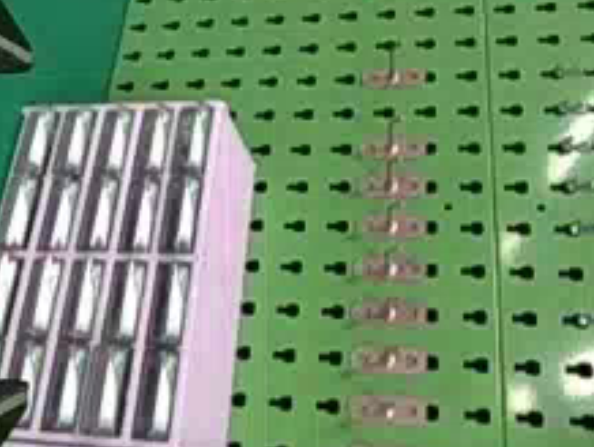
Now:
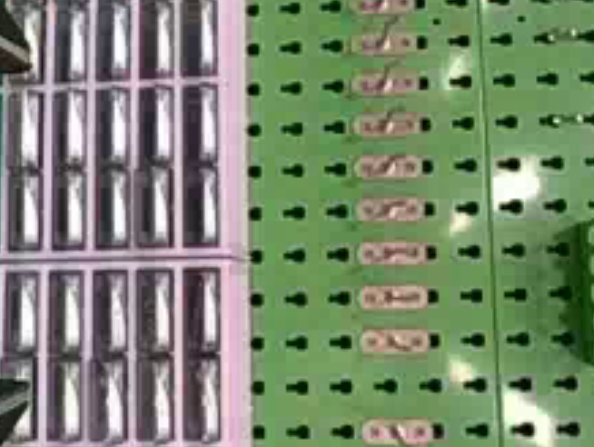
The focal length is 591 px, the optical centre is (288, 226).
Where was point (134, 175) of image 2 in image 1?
[94, 352]
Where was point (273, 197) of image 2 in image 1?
[260, 383]
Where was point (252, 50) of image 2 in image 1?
[255, 225]
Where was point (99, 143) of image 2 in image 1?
[65, 314]
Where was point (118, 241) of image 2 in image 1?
[63, 424]
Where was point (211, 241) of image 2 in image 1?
[159, 435]
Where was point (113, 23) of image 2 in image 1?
[100, 195]
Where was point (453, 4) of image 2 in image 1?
[467, 189]
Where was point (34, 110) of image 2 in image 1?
[10, 275]
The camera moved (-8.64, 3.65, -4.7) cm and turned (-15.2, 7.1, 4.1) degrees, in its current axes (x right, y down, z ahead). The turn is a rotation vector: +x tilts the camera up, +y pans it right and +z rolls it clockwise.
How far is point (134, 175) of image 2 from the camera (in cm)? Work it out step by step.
In image 1: (94, 352)
Lens distortion: small
Corrected for the turn = (94, 352) rotated by (15.2, -7.1, -4.1) degrees = (19, 212)
Shift in x = 19 - 134 = -115 px
Pixels from centre = 19 - 288 = -269 px
Depth = (focal length · move right - pixels from centre · move ahead) / shift = (591 · (-8.64) - (-269) · (-4.7)) / (-115) = (-5106.24 - 1264.3) / (-115) = -6370.54 / (-115) = 55.4 cm
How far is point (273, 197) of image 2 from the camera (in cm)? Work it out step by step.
In image 1: (260, 383)
Lens distortion: small
Corrected for the turn = (260, 383) rotated by (15.2, -7.1, -4.1) degrees = (193, 228)
Shift in x = 193 - 273 = -80 px
Pixels from centre = 193 - 288 = -95 px
Depth = (focal length · move right - pixels from centre · move ahead) / shift = (591 · (-8.64) - (-95) · (-4.7)) / (-80) = (-5106.24 - 446.5) / (-80) = -5552.74 / (-80) = 69.4 cm
